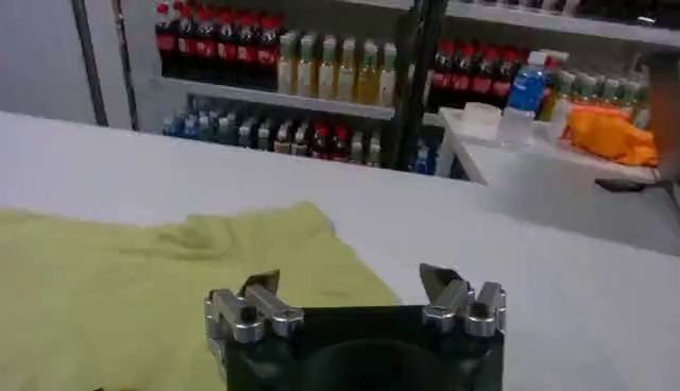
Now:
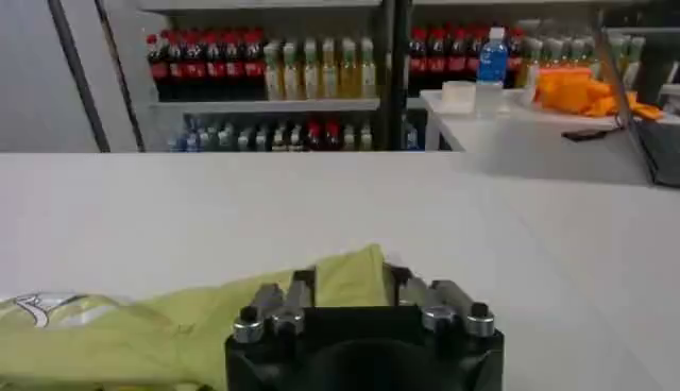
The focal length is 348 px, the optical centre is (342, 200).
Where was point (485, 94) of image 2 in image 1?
[511, 122]
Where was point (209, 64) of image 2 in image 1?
[220, 44]
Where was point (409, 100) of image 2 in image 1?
[426, 115]
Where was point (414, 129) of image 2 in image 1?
[426, 146]
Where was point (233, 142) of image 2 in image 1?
[233, 131]
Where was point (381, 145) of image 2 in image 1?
[390, 158]
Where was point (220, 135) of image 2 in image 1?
[221, 121]
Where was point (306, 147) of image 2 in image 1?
[310, 148]
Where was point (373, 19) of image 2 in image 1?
[400, 25]
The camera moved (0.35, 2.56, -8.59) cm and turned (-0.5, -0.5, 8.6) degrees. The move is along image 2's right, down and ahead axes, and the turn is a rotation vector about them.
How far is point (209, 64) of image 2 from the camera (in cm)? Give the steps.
Match in image 1: (220, 44)
Lens distortion: small
With the camera's turn undone = (220, 44) rotated by (0.5, 0.5, -8.6) degrees = (201, 61)
Parallax in x = 201 − 209 = -8 px, too small to triangulate
Depth ≈ 125.7 cm
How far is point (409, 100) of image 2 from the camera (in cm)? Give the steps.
Match in image 1: (426, 115)
Lens distortion: small
With the camera's turn undone = (426, 115) rotated by (0.5, 0.5, -8.6) degrees = (415, 100)
Parallax in x = 415 − 409 = 6 px, too small to triangulate
Depth ≈ 124.0 cm
